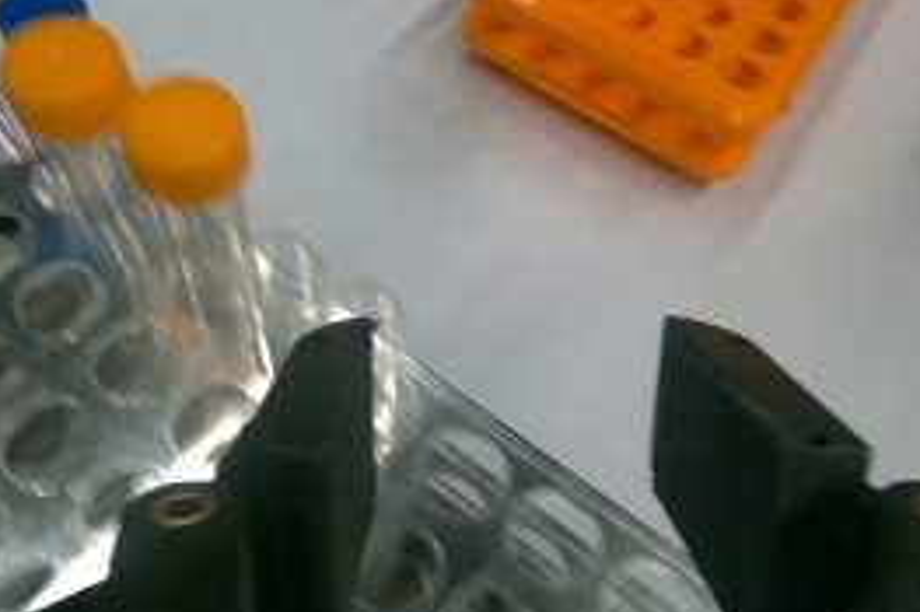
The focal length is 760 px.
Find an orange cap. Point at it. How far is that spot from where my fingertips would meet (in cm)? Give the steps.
Where the fingertips would meet: pixel (512, 379), depth ≈ 11.4 cm
Orange cap: pixel (68, 85), depth ≈ 12.8 cm
Forward = object depth - fingertip depth = 12.8 - 11.4 = 1.4 cm
Right of the fingertips ≈ -7.4 cm
Down from the fingertips ≈ -4.9 cm
Distance = √(forward² + right² + down²) = √(1.4² + (-7.4)² + (-4.9)²) = 9.0 cm
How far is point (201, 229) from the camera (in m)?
0.141
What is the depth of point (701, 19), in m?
0.285
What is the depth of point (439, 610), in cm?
14.6
